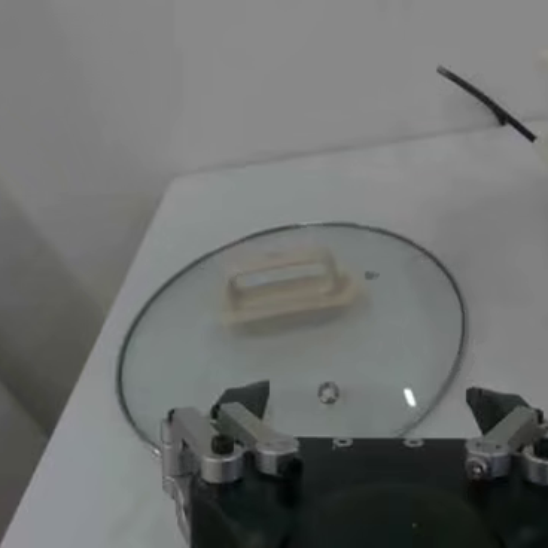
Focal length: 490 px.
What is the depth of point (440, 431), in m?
0.310
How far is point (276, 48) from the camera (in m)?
0.571
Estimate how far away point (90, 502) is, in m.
0.306
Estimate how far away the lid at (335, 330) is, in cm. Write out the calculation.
Real size: about 28.0 cm
Opposite edges: (124, 341), (465, 324)
Size in pixels = sqrt((465 - 124)^2 + (341 - 324)^2) = 341 px
Depth = focal length * real size / size in pixels = 490 * 28.0 / 341 = 40.2 cm
